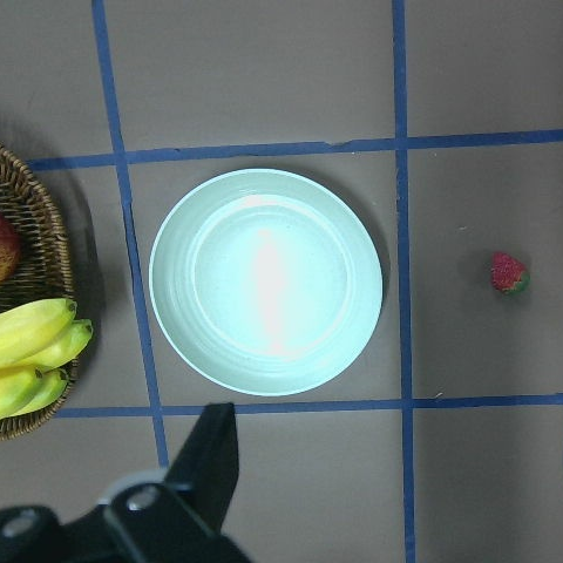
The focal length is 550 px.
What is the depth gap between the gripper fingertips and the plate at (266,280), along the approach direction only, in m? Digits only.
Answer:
0.318
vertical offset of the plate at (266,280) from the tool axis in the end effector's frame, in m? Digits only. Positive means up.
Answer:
-0.028
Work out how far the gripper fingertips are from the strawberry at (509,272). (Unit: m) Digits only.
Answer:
0.316
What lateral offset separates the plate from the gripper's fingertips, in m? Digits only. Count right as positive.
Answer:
-0.101
